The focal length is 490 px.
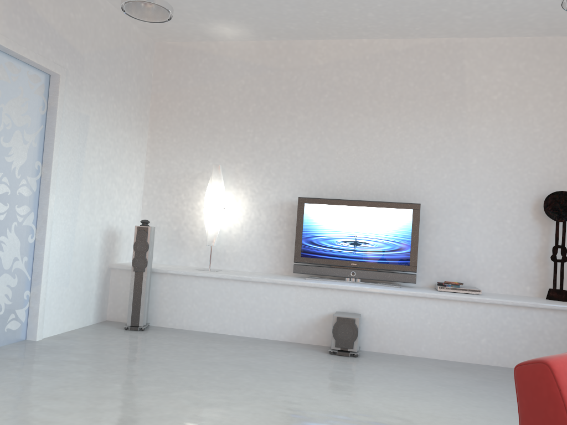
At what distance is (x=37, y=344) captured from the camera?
4.37 metres

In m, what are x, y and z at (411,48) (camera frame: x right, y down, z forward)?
(1.48, -1.90, 5.70)

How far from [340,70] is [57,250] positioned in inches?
145

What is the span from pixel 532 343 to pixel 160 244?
4.31 meters

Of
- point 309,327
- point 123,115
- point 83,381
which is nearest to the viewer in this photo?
point 83,381

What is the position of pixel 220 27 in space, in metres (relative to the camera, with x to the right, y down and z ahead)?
(-0.74, -2.17, 5.77)

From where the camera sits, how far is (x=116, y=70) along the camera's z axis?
5533mm

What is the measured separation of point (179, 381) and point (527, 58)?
4896mm

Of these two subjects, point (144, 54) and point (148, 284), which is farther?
point (144, 54)

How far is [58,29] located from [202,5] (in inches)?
58.9

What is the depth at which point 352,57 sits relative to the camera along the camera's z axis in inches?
230

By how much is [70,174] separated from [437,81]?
13.4ft

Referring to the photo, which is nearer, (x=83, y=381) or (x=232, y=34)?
(x=83, y=381)

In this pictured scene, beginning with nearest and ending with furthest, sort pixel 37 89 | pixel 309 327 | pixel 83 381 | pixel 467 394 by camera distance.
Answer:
pixel 83 381 → pixel 467 394 → pixel 37 89 → pixel 309 327

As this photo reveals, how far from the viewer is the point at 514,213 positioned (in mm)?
5367

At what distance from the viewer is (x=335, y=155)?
5.81 m

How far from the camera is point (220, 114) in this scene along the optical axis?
6.14 meters

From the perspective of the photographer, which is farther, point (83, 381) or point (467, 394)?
point (467, 394)

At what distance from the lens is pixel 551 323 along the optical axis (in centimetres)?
469

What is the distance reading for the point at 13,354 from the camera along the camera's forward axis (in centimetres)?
401

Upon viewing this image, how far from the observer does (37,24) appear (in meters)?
4.28

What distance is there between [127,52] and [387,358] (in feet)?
14.6

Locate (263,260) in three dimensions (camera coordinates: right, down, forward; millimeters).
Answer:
(-243, 577, 5916)
